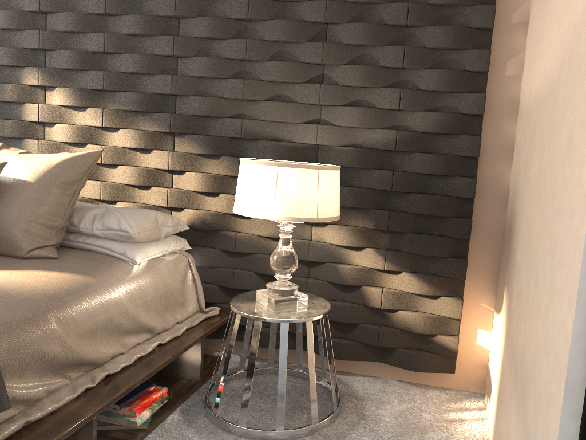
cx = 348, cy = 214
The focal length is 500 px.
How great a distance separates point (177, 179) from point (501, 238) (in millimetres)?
1732

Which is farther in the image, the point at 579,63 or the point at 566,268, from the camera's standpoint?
the point at 579,63

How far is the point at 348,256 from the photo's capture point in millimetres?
2593

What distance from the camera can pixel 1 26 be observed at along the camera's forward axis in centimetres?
279

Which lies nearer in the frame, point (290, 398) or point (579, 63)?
point (579, 63)

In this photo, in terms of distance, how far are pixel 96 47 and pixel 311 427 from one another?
7.30 ft

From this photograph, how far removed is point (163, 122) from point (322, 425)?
5.64ft

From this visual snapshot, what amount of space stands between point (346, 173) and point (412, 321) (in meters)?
0.81

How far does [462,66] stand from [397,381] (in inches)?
63.9

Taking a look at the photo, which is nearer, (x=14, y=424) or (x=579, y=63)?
(x=579, y=63)

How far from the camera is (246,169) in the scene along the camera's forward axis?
2035 millimetres

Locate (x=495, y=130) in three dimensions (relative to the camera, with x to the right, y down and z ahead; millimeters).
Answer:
(718, -409, 2450)

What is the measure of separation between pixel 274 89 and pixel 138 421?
5.34 ft

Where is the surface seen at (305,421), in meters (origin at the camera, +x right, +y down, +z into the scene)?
(-0.18, 0.89, 2.18)

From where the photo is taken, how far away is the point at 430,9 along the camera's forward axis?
7.82ft

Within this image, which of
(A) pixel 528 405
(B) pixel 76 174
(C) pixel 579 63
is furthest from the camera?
(B) pixel 76 174

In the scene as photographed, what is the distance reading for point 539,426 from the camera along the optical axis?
1.26 metres

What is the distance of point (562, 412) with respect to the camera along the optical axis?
3.52 feet

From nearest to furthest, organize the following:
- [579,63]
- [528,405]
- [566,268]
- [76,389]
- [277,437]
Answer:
[566,268] < [579,63] < [528,405] < [76,389] < [277,437]

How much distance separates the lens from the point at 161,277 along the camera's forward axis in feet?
7.63

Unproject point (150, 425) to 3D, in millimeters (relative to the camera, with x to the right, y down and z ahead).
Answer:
(-789, 838, 2002)

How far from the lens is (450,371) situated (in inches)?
101

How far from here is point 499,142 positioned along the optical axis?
96.5 inches
